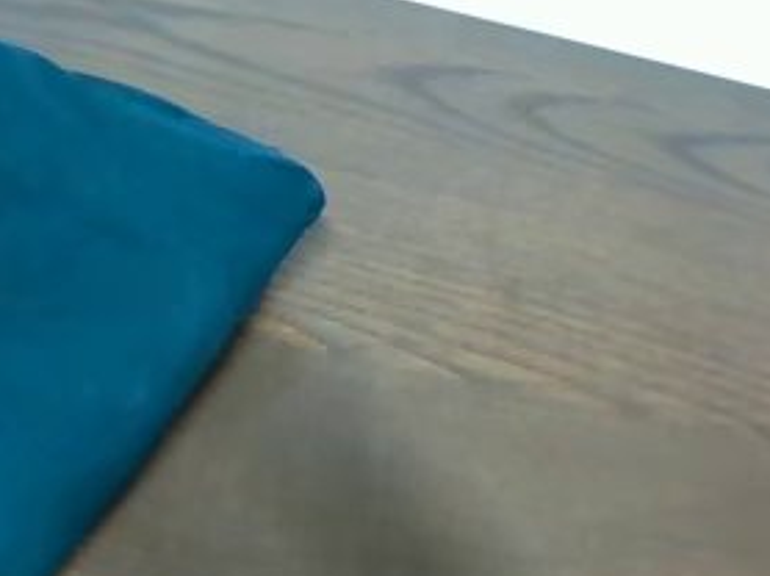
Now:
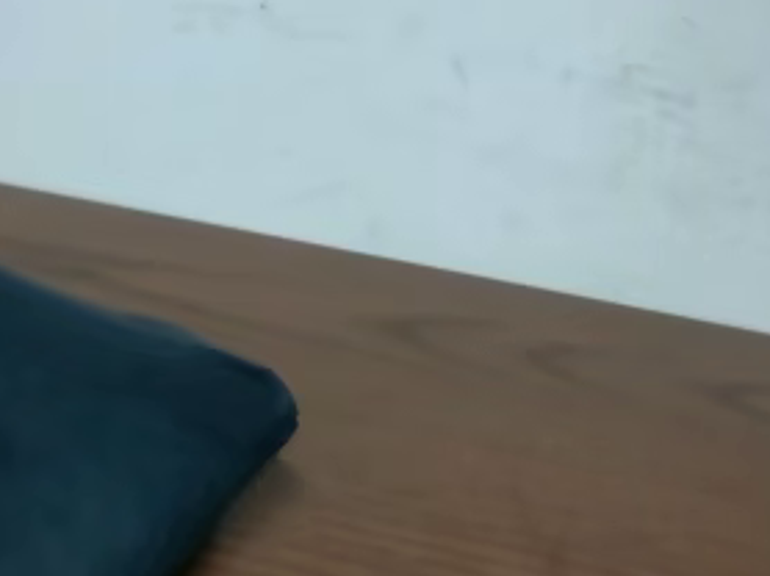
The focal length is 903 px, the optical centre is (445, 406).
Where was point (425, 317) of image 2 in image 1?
[431, 66]
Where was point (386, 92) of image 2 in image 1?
out of view
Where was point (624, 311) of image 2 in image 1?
[608, 54]
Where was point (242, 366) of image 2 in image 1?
[285, 165]
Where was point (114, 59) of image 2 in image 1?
out of view
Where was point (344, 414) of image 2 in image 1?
[361, 169]
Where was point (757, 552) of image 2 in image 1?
[663, 291]
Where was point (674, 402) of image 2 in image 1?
[631, 153]
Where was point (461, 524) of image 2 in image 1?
[444, 266]
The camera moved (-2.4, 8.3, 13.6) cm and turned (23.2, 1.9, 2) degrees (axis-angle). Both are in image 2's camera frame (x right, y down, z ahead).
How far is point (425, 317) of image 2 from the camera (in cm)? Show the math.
Match in image 1: (431, 66)
Lens distortion: small
With the camera's turn undone = (431, 66) rotated by (-23.2, -1.9, -2) degrees = (398, 447)
Shift in y = 447 - 317 = 130 px
Pixels from centre = 447 - 406 = 41 px
Depth = (focal length * move down - pixels from centre * move ahead) / shift = (903 * 8.3 - 41 * 13.6) / 130 = (7494.9 - 557.6) / 130 = 6937.3 / 130 = 53.4 cm
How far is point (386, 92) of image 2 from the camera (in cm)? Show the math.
Match in image 1: out of view, so can't triangulate
Estimated depth ≈ 55.1 cm
